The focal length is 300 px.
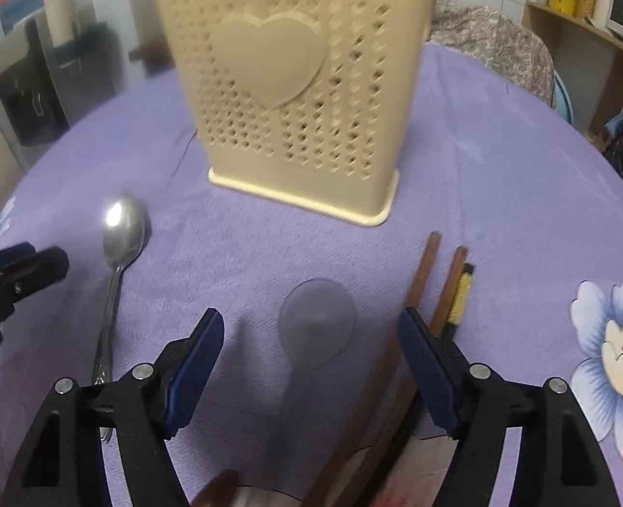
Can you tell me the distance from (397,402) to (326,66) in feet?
0.49

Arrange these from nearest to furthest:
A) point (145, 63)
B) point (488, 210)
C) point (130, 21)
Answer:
point (488, 210) → point (130, 21) → point (145, 63)

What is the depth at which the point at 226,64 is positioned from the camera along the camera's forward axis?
0.12 m

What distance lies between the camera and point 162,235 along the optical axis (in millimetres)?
178

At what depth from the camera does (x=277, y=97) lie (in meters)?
0.13

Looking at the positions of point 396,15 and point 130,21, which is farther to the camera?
point 130,21

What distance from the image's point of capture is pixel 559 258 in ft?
0.52

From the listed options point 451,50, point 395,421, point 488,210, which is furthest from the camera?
point 451,50

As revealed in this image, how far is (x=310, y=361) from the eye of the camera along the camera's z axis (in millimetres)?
134

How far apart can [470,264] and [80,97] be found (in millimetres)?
1027

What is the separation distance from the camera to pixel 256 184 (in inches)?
7.63

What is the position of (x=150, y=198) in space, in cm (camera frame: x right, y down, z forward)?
(-12.1, -4.0, 19.8)

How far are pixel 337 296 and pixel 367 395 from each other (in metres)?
0.05

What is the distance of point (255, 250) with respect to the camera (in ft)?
0.56

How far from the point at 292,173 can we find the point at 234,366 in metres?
0.11

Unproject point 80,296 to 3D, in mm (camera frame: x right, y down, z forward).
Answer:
(-150, 31, 149)

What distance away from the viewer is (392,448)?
106 mm

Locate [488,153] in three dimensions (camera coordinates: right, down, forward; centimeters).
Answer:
(16.1, -8.8, 22.4)

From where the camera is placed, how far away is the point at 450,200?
19.2 centimetres

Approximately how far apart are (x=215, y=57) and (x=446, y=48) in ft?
1.49

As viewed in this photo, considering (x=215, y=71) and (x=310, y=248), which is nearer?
(x=215, y=71)

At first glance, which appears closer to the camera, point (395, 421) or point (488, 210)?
point (395, 421)

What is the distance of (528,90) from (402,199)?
0.68 m
